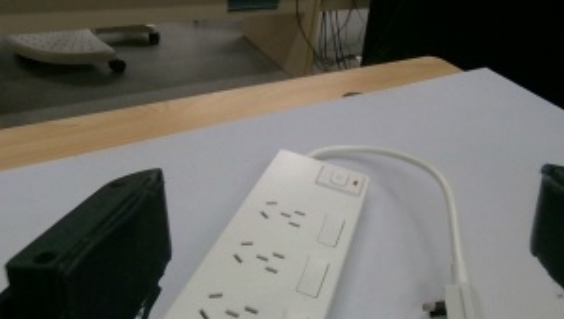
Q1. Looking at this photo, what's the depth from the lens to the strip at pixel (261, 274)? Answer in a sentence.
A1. It's about 10.2 inches away.

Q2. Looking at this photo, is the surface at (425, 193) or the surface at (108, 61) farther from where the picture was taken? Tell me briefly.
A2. The surface at (108, 61), I'd say.

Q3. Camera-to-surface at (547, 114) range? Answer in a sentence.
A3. It's 20.9 inches away.

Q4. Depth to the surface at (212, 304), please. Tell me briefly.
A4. 9.5 inches or so.

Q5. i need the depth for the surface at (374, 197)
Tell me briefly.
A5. Somewhere near 14.4 inches.

